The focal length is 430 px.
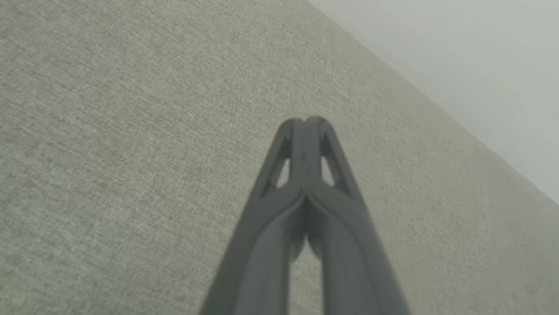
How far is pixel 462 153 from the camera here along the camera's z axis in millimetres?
433

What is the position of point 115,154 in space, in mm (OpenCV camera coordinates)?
(-75, -2, 204)

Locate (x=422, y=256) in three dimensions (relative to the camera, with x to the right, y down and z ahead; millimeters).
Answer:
(99, 68, 296)

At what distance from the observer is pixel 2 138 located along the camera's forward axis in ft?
0.59

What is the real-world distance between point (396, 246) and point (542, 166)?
0.66 m

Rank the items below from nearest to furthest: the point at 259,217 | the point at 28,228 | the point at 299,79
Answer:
the point at 259,217 < the point at 28,228 < the point at 299,79

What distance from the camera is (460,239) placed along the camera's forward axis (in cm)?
33.5

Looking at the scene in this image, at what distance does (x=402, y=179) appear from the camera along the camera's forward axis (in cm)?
32.9

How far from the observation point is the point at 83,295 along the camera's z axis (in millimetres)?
173

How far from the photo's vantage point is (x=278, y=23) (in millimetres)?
348

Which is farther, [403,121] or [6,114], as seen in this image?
[403,121]

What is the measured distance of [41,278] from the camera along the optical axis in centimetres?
16.7

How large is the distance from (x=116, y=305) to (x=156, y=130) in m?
0.08

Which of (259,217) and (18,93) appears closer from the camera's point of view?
(259,217)

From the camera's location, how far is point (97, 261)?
0.18m

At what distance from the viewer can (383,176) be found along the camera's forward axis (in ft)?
1.04

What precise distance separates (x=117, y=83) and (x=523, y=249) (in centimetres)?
38.3

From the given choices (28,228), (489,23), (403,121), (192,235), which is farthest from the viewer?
(489,23)

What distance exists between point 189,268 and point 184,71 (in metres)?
0.11

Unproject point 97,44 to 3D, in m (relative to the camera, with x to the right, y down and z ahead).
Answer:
(-0.095, -0.060, 0.226)

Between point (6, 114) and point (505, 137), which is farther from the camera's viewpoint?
point (505, 137)

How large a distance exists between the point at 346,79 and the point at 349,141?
77 mm

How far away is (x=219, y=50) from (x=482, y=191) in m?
0.29
